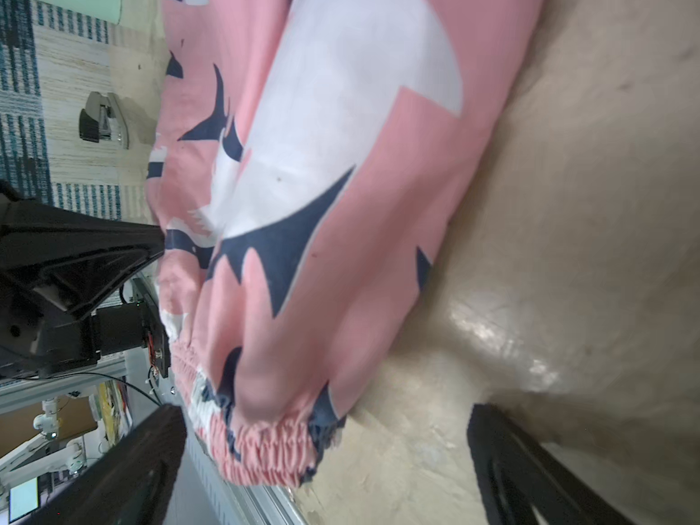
| the gathered waistband seen at [273, 447] up/down offset (gripper frame) | 1 cm down |
| lateral correction for the gathered waistband seen at [273, 447] | 2 cm left |
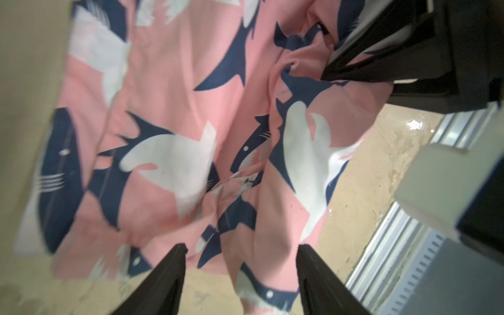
| the pink shorts seen at [190, 109] up/down offset (gripper frame) | 6 cm up |
| lateral correction for the pink shorts seen at [190, 109] | 4 cm left |
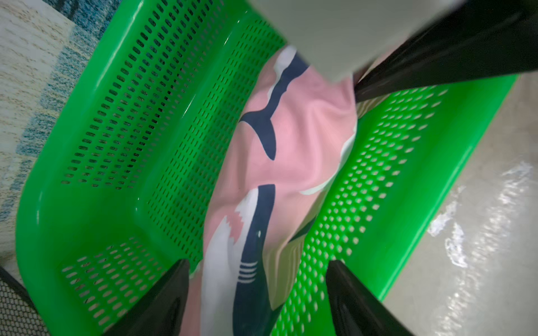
| the pink shorts seen at [291, 140] up/down offset (gripper frame) | 5 cm up |
